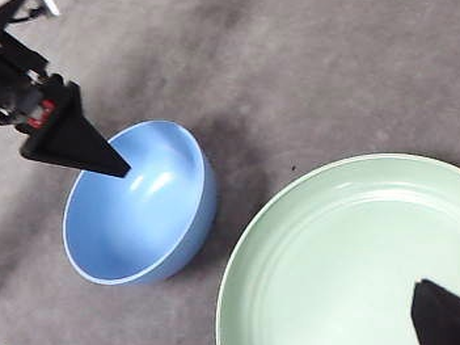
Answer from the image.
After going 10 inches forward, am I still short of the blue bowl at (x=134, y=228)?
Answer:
yes
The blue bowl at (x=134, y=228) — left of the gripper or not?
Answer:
yes
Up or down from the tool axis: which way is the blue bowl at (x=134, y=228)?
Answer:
down
